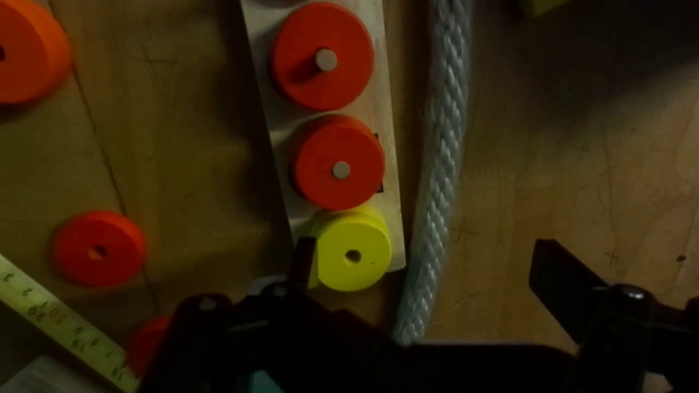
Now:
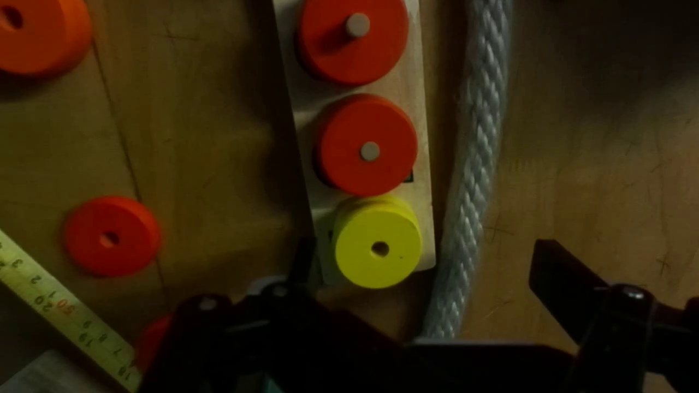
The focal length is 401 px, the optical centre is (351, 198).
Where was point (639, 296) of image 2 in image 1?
on the gripper
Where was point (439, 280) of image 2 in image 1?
[409, 280]
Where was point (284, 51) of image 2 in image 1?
[258, 75]
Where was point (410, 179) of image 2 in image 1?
[380, 190]
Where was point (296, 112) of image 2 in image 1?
[271, 131]
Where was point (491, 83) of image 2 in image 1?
[453, 102]
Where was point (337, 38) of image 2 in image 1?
[307, 70]
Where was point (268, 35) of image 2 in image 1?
[243, 58]
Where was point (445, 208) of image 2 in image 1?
[414, 214]
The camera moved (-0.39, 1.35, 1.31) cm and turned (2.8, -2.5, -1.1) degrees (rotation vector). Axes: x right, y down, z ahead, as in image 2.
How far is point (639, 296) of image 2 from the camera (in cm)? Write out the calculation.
In image 1: it moves with the camera, so can't triangulate
Estimated depth ≈ 11.4 cm
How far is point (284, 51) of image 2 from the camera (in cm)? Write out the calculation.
In image 1: (258, 75)
Lens distortion: small
With the camera's turn undone = (258, 75) rotated by (-2.8, 2.5, 1.1) degrees = (280, 96)
Parallax in y = 96 - 51 = 45 px
Pixels from centre = 96 - 198 = -102 px
Depth = (focal length × move down - pixels from centre × move ahead) / parallax = (401 × 1.35 - (-102) × 1.31) / 45 = (541.35 - (-133.62)) / 45 = 674.97 / 45 = 15.0 cm
